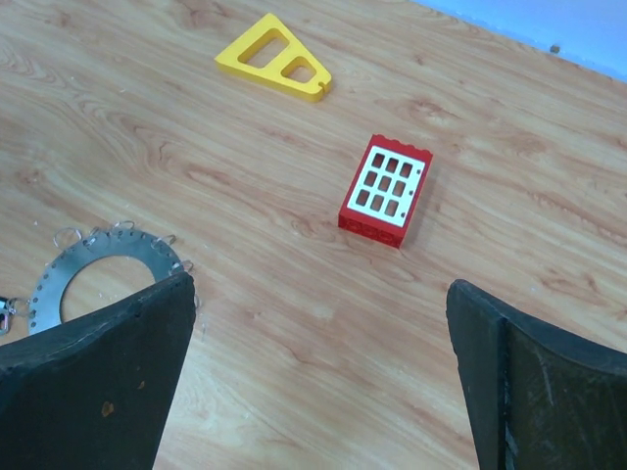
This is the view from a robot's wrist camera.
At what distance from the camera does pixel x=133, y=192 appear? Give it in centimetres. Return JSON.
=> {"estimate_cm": 43.9}
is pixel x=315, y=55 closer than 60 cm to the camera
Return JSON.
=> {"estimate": true}
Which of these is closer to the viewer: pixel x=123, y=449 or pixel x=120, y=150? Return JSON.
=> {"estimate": "pixel x=123, y=449"}
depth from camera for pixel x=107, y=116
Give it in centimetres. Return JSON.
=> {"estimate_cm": 47.7}
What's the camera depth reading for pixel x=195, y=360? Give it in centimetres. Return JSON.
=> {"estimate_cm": 37.3}
